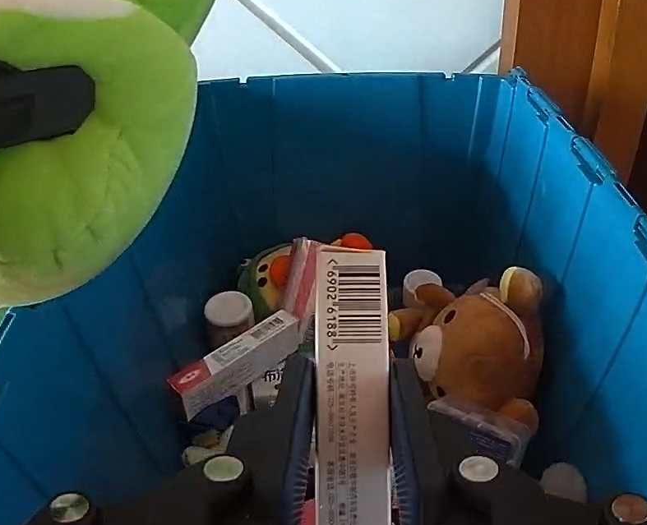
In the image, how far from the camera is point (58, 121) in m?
0.12

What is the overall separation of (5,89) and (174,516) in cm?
10.5

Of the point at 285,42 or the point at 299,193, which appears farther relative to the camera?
the point at 285,42

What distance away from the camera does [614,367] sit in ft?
1.01

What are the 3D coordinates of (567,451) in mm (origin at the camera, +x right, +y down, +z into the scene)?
(194, 154, 353)

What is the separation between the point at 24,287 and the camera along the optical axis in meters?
0.13

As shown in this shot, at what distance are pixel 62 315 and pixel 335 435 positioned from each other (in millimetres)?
238

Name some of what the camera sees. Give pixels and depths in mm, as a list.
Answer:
- blue container (635, 303): 287 mm
- brown teddy bear (477, 345): 404 mm
- frog (41, 149): 117 mm
- slim white box (351, 295): 122 mm

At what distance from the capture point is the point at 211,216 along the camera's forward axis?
608 mm

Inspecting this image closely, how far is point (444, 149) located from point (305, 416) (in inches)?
20.89

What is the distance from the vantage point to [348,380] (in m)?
0.12

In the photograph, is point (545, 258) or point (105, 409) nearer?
point (105, 409)

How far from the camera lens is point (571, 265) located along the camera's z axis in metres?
0.38

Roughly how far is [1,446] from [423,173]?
53.0 centimetres

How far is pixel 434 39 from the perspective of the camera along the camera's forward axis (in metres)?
0.69

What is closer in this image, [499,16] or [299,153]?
[299,153]

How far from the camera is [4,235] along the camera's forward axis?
0.374ft

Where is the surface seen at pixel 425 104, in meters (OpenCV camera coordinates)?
(0.117, -0.181, 0.556)
